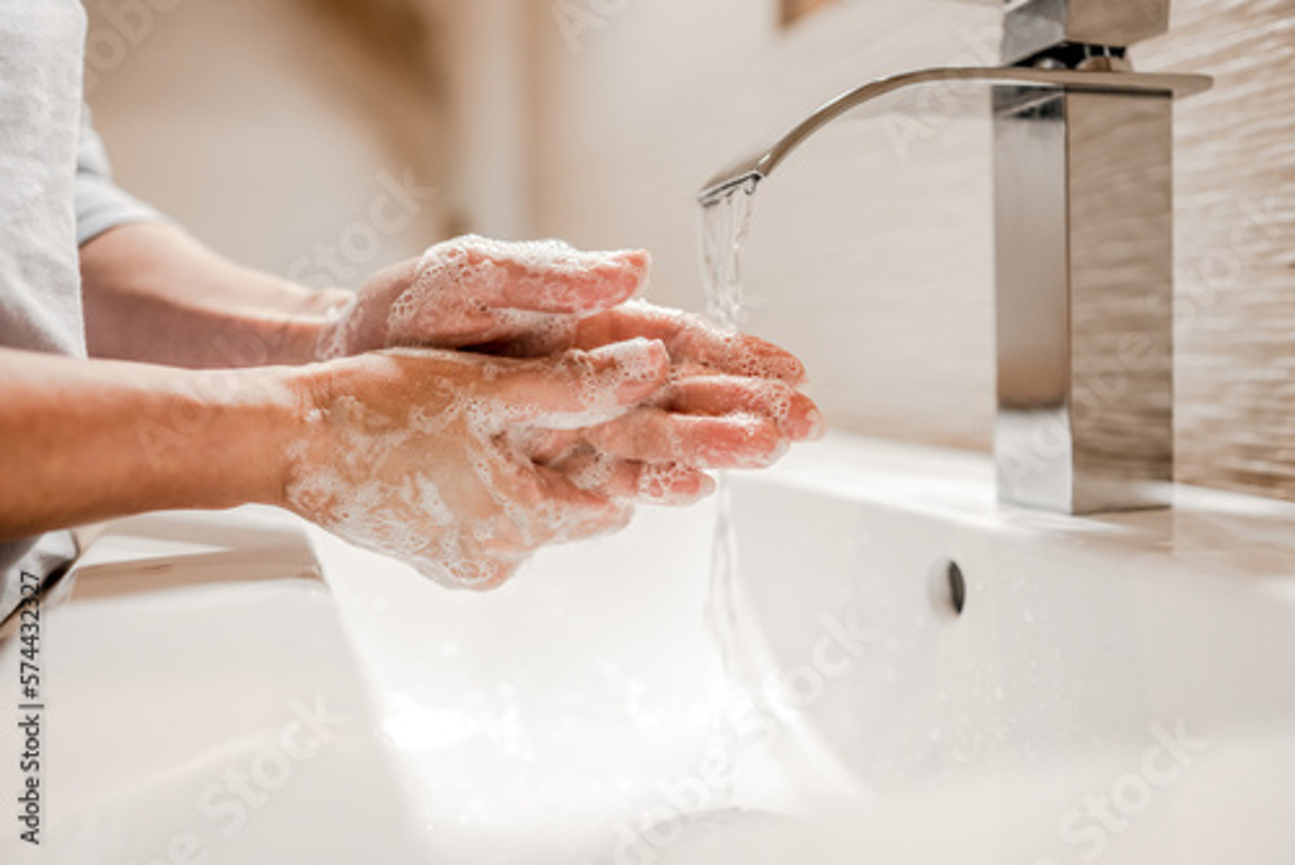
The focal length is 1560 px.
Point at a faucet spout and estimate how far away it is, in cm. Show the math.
Pixel: (944, 78)
Opposite edges: (705, 187), (1208, 78)
Apparent span = sqrt((1208 - 705)^2 + (187 - 78)^2) = 515 px
Actual span ≈ 16.9 cm
Distance from the camera = focal length * actual span / apparent span = 1560 * 16.9 / 515 = 51.2 cm
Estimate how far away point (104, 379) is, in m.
0.440
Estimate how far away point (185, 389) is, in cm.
45.5
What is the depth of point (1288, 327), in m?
0.553
